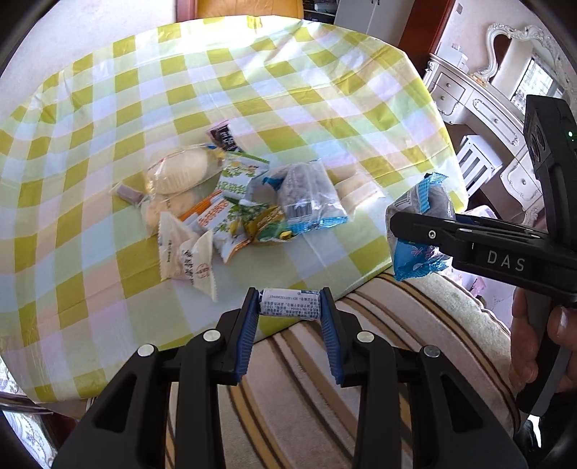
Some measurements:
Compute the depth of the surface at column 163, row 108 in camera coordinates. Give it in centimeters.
31.4 centimeters
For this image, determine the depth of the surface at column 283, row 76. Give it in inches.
15.2 inches
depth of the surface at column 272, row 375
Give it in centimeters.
14.0 centimeters
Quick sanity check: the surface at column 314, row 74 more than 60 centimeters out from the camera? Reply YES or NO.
NO
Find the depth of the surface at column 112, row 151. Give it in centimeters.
25.7 centimeters
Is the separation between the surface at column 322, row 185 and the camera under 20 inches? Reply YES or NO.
YES
